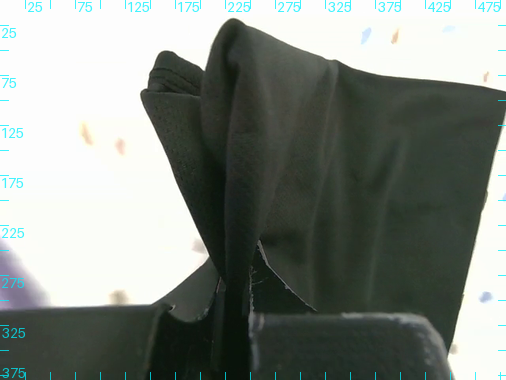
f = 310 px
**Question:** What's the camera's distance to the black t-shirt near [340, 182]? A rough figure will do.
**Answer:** 0.21 m.

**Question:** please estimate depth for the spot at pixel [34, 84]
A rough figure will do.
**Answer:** 0.18 m.

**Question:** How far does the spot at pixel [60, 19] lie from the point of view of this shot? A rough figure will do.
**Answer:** 0.18 m.

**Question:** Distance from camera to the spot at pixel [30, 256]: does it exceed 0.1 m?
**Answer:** Yes.

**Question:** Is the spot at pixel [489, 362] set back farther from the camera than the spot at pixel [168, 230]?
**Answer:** Yes.

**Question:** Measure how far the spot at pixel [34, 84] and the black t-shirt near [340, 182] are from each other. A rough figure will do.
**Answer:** 0.20 m.

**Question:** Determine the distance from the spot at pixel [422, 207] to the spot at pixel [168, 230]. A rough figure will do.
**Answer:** 0.18 m.

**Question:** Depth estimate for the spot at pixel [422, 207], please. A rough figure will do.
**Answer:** 0.22 m.

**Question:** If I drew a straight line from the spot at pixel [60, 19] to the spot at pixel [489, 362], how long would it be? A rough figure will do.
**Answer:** 0.39 m.

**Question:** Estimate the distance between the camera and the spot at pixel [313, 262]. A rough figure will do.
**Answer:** 0.21 m.

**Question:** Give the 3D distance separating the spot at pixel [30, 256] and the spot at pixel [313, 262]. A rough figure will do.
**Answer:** 0.19 m.

